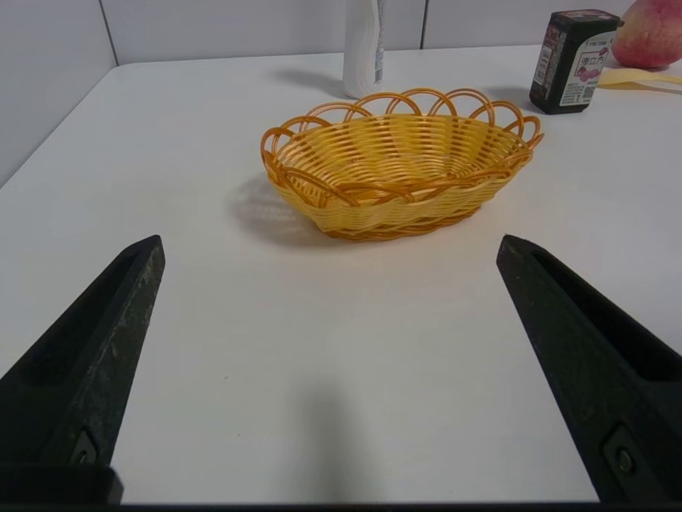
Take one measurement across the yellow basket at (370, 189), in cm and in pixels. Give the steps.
Real size ≈ 16.8 cm
Opposite edges: (272, 184), (538, 141)
Apparent size = √((538 - 272)² + (184 - 141)²) = 269 px
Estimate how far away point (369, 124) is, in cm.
32.5
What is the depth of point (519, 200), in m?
0.323
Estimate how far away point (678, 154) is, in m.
0.362
